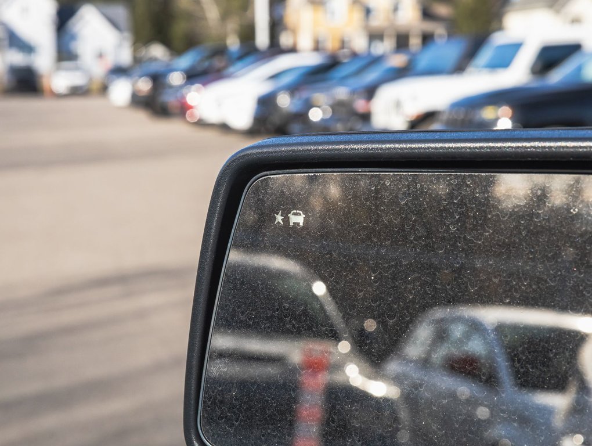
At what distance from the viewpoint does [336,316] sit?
154cm

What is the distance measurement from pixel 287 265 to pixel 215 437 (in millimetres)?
376

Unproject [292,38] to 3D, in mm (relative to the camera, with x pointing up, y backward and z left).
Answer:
(14529, -68062, 297)

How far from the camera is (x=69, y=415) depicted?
4.71 meters

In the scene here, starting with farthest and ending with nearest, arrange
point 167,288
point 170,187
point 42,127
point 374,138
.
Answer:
point 42,127 → point 170,187 → point 167,288 → point 374,138

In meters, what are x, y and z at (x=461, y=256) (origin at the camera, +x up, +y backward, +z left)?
(-0.05, -1.37, -0.26)

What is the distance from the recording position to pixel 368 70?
20250mm

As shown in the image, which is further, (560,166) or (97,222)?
(97,222)

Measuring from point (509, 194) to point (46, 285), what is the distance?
6824 mm

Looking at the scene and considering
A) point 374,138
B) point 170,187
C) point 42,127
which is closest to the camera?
point 374,138

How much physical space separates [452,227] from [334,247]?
9.6 inches

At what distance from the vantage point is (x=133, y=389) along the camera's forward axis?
516 centimetres

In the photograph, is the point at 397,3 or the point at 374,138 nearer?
the point at 374,138

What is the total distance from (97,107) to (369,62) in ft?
68.3

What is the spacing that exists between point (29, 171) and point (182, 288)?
9.68 m

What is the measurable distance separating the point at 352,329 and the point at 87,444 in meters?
3.18

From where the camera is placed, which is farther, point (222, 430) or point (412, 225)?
point (222, 430)

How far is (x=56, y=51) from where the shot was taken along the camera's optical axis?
7894cm

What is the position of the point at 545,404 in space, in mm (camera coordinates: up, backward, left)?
(-271, -1295, -373)

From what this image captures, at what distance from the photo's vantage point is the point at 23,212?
11.7 m

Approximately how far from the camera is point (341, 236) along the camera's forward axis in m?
1.52

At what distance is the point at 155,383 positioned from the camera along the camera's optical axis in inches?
207

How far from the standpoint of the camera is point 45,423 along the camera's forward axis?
4.61m
